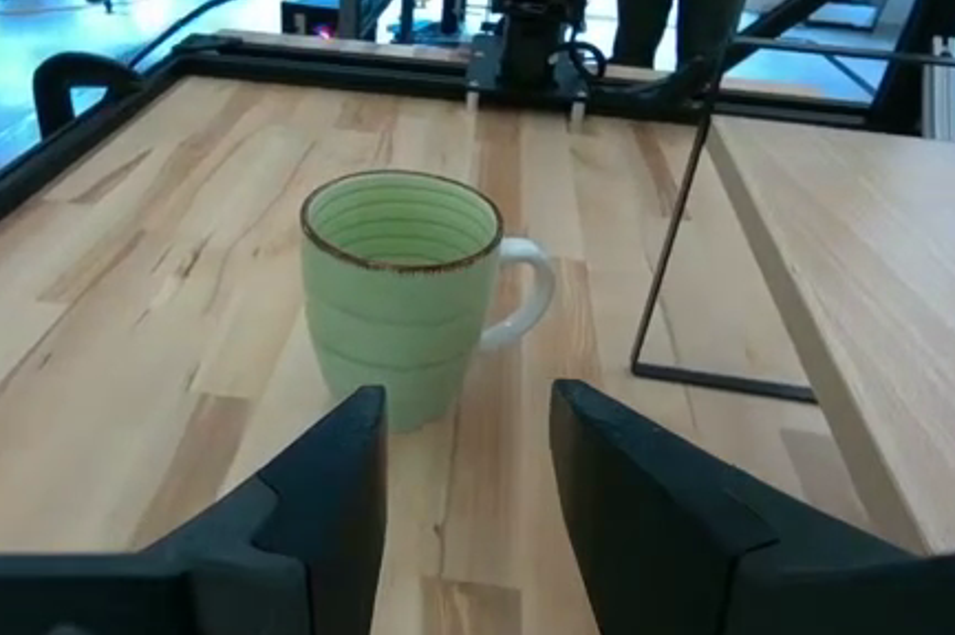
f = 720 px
approach-axis distance from the fingertips to the mug (cm): 16.9
side offset from the fingertips to the mug (cm): left: 1.0
